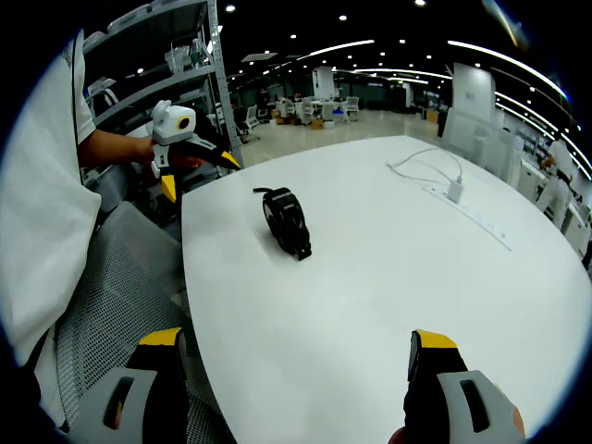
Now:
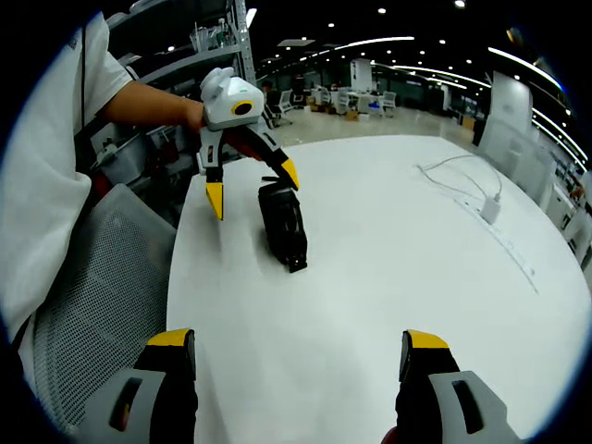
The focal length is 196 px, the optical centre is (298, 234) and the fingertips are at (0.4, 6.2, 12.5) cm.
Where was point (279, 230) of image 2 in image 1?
[284, 227]
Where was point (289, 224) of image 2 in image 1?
[295, 220]
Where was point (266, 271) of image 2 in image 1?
[278, 262]
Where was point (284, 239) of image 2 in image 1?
[291, 233]
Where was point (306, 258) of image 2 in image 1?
[311, 247]
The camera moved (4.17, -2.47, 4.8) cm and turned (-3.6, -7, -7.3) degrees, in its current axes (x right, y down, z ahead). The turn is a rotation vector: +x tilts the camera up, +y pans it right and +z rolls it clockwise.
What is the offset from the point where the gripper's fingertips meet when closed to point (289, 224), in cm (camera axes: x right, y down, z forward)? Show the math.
In image 1: (295, 220)
Lens distortion: small
Without the rotation = (295, 220) rotated by (3.6, 7, 7.3) degrees = (322, 209)
Disparity in x = 322 - 289 = 33 px
Pixels from centre = 322 - 298 = 24 px
Depth = (focal length · move right - pixels from centre · move ahead) / disparity = (196 · 4.17 - 24 · 4.8) / 33 = (817.32 - 115.2) / 33 = 702.12 / 33 = 21.3 cm
Right of the camera = (x - centre x) · depth / focal length = (289 - 298) · 21.3 / 196 = -1.0 cm
Down from the camera = (y - centre y) · depth / focal length = (224 - 234) · 21.3 / 196 = -1.1 cm
From the fingertips = (right, down, depth) - fingertips = (-1.0, -1.1, 21.3) - (0.4, 6.2, 12.5) = (-1.4, -7.3, 8.8) cm
Would the fingertips close on that exact spot? no
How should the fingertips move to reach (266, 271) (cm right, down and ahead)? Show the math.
In image 1: (278, 262)
Lens distortion: small
Without the rotation = (278, 262) rotated by (3.6, 7, 7.3) degrees = (299, 248)
Disparity in x = 299 - 266 = 33 px
Pixels from centre = 299 - 298 = 1 px
Depth = (focal length · move right - pixels from centre · move ahead) / disparity = (196 · 4.17 - 1 · 4.8) / 33 = (817.32 - 4.8) / 33 = 812.52 / 33 = 24.6 cm
Right of the camera = (x - centre x) · depth / focal length = (266 - 298) · 24.6 / 196 = -4.0 cm
Down from the camera = (y - centre y) · depth / focal length = (271 - 234) · 24.6 / 196 = 4.6 cm
From the fingertips = (right, down, depth) - fingertips = (-4.0, 4.6, 24.6) - (0.4, 6.2, 12.5) = (-4.4, -1.6, 12.1) cm
Would the fingertips close on that exact spot? no
